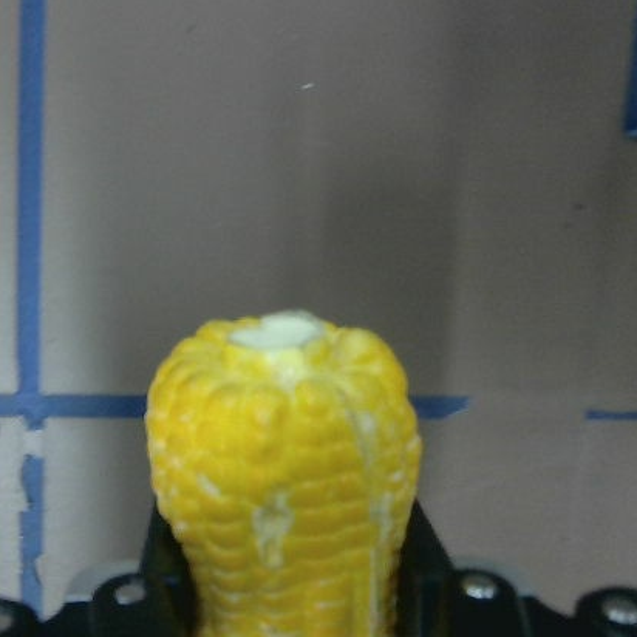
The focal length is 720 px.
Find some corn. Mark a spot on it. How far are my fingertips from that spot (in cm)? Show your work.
Where the fingertips would meet: pixel (280, 525), depth ≈ 16.0 cm
Corn: pixel (280, 421), depth ≈ 12.0 cm
Forward = object depth - fingertip depth = 12.0 - 16.0 = -4.0 cm
Right of the fingertips ≈ -0.3 cm
Down from the fingertips ≈ -3.2 cm
Straight-line distance = √(forward² + right² + down²) = √((-4.0)² + (-0.3)² + (-3.2)²) = 5.1 cm
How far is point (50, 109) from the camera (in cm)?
30.2
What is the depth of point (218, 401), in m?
0.12
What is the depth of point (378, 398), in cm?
12.9
